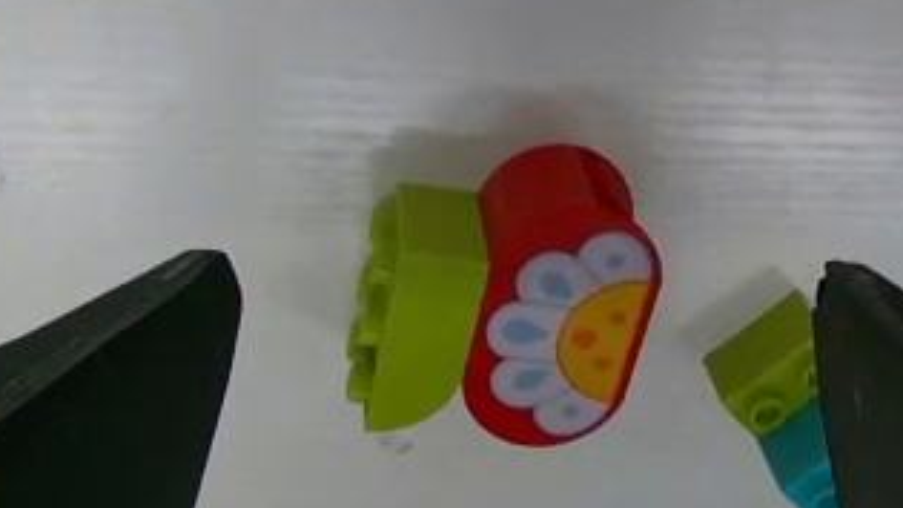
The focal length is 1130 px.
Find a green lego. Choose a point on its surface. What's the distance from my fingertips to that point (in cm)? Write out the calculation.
Where the fingertips would meet: pixel (510, 283), depth ~ 14.9 cm
Green lego: pixel (425, 268), depth ~ 23.6 cm
Forward = object depth - fingertip depth = 23.6 - 14.9 = 8.7 cm
Right of the fingertips ~ -2.1 cm
Down from the fingertips ~ 0.7 cm
Straight-line distance = sqrt(forward**2 + right**2 + down**2) = sqrt(8.7**2 + (-2.1)**2 + 0.7**2) = 9.0 cm
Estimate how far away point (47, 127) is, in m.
0.242
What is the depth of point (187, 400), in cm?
13.4
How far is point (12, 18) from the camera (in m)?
0.231
